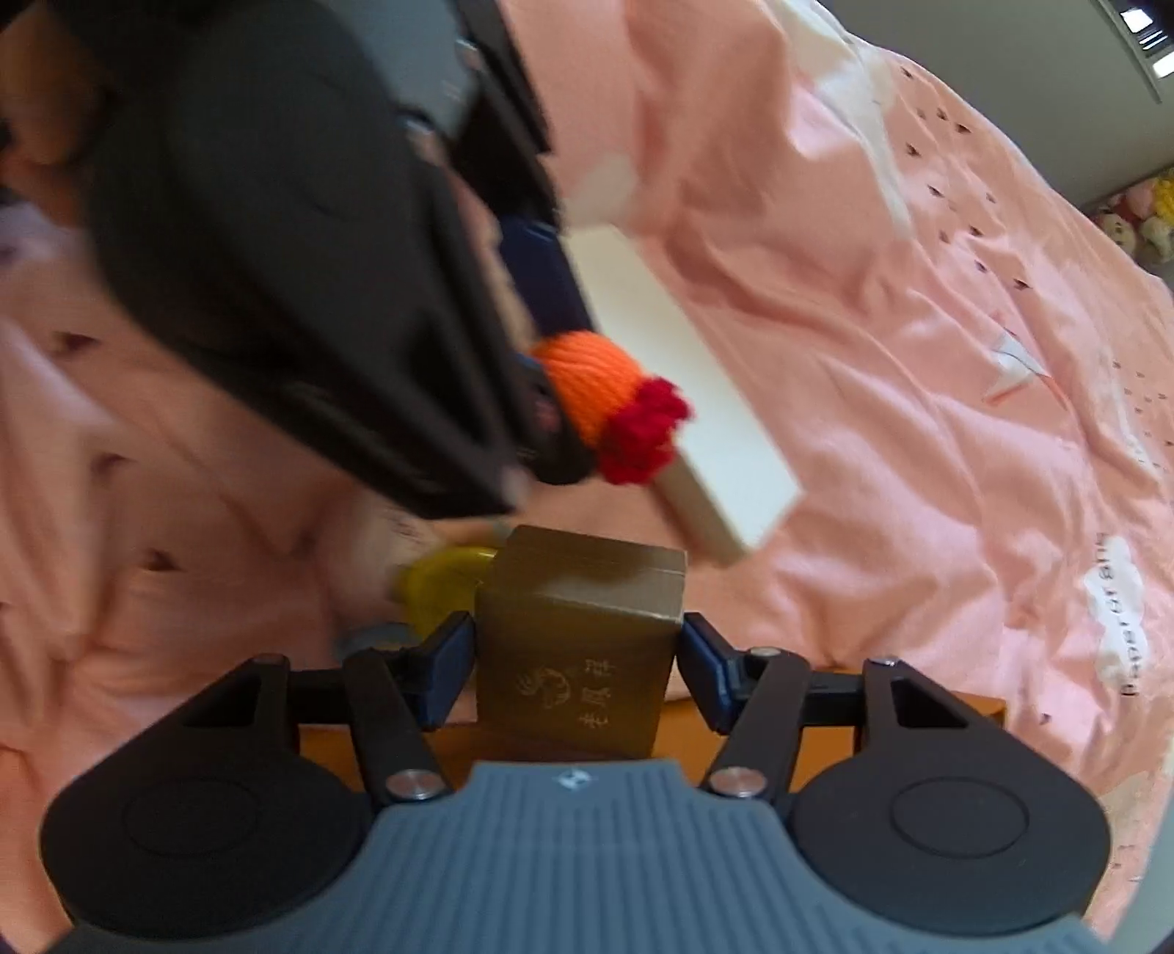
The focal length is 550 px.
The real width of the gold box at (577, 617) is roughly 5 cm.
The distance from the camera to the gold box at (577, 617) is 13 cm.
